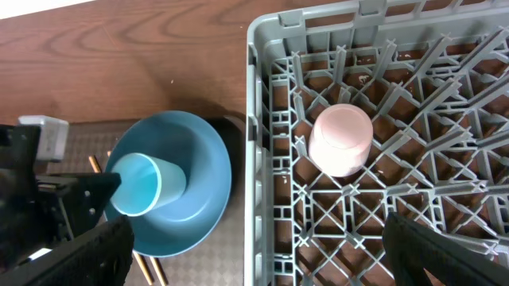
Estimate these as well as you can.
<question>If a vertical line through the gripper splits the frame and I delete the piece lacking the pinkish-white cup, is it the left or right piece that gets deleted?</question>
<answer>left</answer>
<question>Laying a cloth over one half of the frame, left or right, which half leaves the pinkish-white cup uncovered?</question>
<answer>left</answer>
